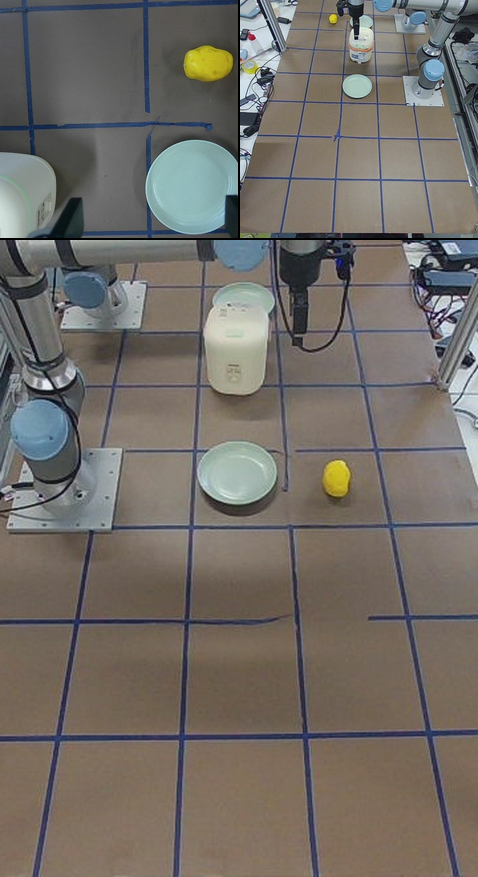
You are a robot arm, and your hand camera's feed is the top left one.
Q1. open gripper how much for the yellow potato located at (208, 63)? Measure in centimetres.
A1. 9.1 cm

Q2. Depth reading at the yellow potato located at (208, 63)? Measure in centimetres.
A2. 41.9 cm

